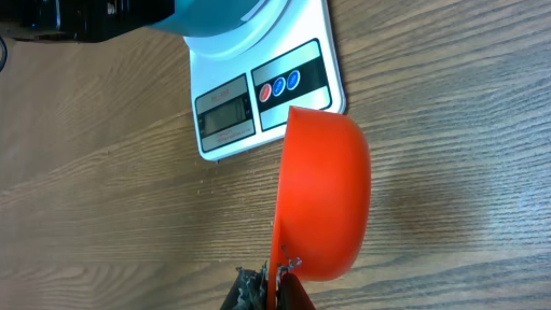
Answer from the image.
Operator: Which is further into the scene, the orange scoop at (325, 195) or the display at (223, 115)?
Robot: The display is further away.
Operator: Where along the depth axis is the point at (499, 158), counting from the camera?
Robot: About 19.8 cm from the camera.
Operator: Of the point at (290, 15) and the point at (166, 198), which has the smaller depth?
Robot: The point at (290, 15) is closer.
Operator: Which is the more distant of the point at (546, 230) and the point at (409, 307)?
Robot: I think the point at (409, 307).
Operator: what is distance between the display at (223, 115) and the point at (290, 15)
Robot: They're about 10.3 cm apart.
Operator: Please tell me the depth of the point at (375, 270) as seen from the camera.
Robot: The depth is 23.1 cm.
